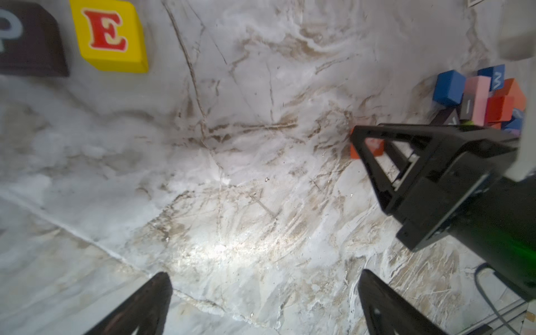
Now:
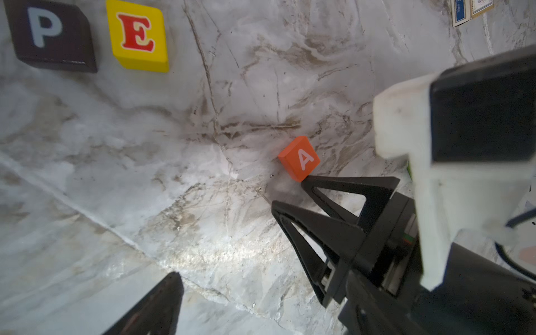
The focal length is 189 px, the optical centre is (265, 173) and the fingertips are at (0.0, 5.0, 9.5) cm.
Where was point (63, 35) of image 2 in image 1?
[24, 36]
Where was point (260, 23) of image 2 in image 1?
[248, 14]
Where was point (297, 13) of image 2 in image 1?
[290, 1]
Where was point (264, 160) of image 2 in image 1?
[258, 163]
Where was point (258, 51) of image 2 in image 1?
[247, 45]
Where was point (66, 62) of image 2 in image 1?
[30, 67]
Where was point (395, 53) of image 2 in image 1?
[402, 39]
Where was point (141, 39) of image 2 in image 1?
[111, 37]
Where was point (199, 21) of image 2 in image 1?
[180, 14]
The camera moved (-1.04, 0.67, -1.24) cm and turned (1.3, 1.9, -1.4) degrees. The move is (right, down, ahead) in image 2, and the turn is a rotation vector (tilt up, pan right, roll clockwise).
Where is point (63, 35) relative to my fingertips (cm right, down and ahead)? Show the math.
Match in image 1: (24, 36)
Lens distortion: small
Without the rotation = (24, 36) rotated by (-1.3, -1.9, 1.4) degrees = (15, 31)
Disparity in x = 15 - 63 = -48 px
Pixels from centre = 15 - 265 = -250 px
Depth = (focal length * move right - pixels from centre * move ahead) / disparity = (189 * (-1.04) - (-250) * (-1.24)) / (-48) = (-196.56 - 310) / (-48) = -506.56 / (-48) = 10.6 cm
Right of the camera ≈ -11.3 cm
Down from the camera ≈ -7.3 cm
Offset = (right, down, depth) - fingertips = (-11.3, -7.3, 10.6) - (0.0, 5.0, 9.5) = (-11.3, -12.3, 1.1) cm
Would the fingertips close on that exact spot? no
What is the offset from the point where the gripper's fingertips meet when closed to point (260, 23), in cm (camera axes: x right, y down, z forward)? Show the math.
Match in image 1: (248, 14)
Lens distortion: small
Without the rotation = (248, 14) rotated by (-1.3, -1.9, 1.4) degrees = (246, 20)
Disparity in x = 246 - 260 = -14 px
Pixels from centre = 246 - 265 = -19 px
Depth = (focal length * move right - pixels from centre * move ahead) / disparity = (189 * (-1.04) - (-19) * (-1.24)) / (-14) = (-196.56 - 23.56) / (-14) = -220.12 / (-14) = 15.7 cm
Right of the camera ≈ -0.4 cm
Down from the camera ≈ -11.7 cm
Offset = (right, down, depth) - fingertips = (-0.4, -11.7, 15.7) - (0.0, 5.0, 9.5) = (-0.4, -16.7, 6.2) cm
Would the fingertips close on that exact spot? no
